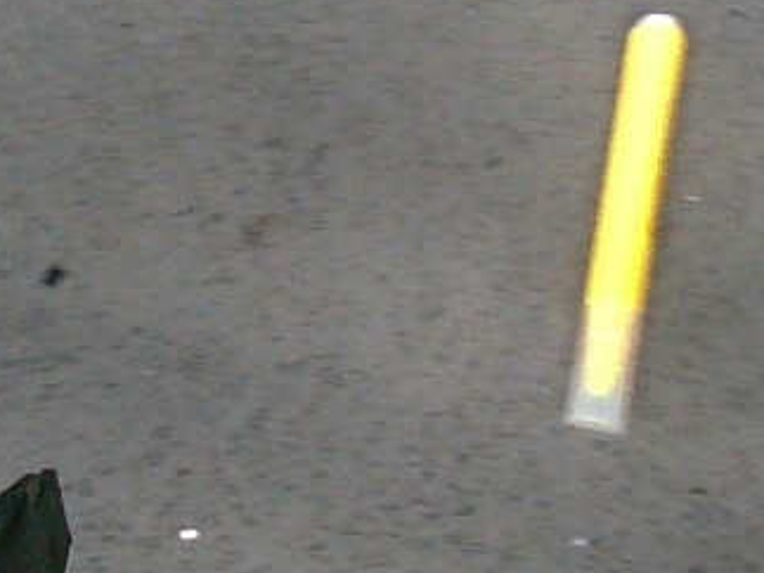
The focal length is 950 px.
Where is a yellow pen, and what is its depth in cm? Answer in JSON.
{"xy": [656, 46], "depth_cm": 26.6}
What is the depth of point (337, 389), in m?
0.247
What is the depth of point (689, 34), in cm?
27.1
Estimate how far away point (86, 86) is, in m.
0.265
